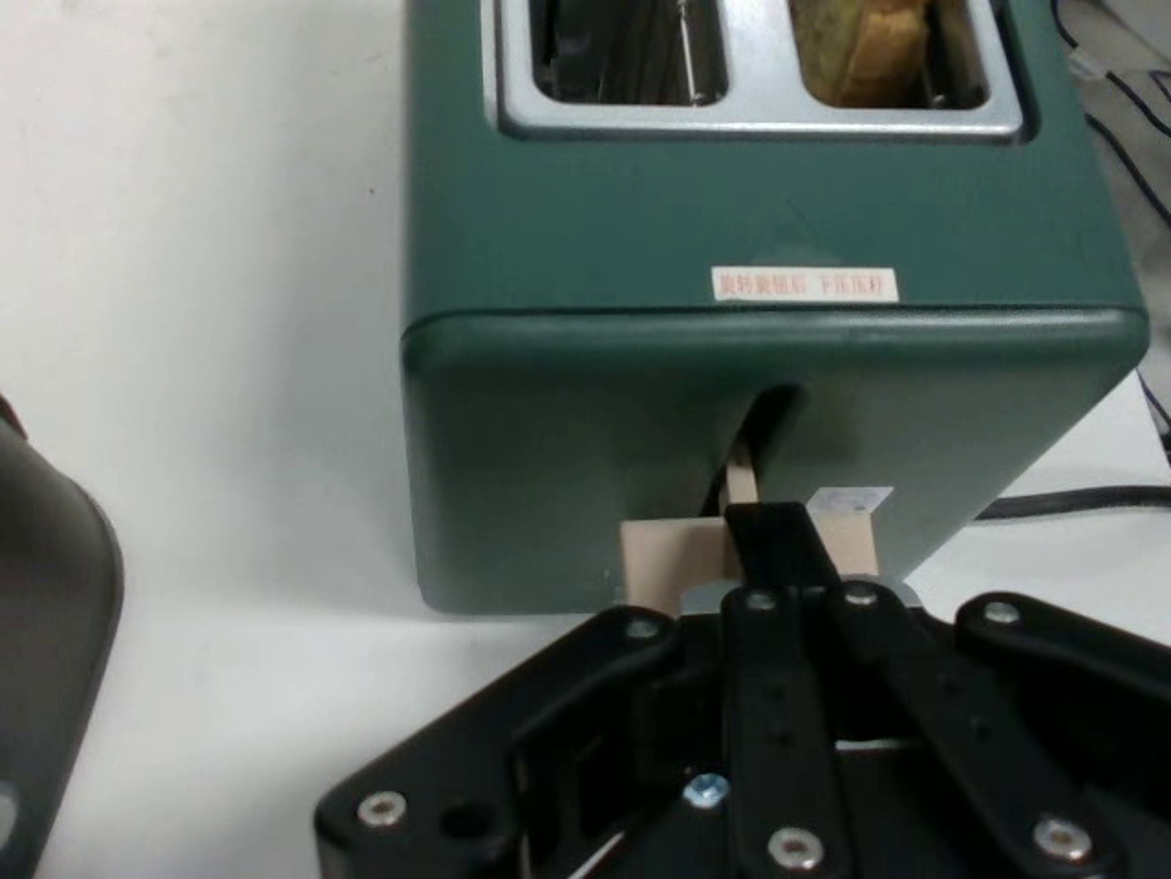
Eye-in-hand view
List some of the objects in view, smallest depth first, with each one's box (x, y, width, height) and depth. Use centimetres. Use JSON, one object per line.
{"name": "green toaster", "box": [401, 0, 746, 613], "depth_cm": 18.5}
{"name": "bread slice", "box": [790, 0, 141, 108], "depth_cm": 22.6}
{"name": "black cable", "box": [977, 485, 194, 37], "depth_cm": 36.1}

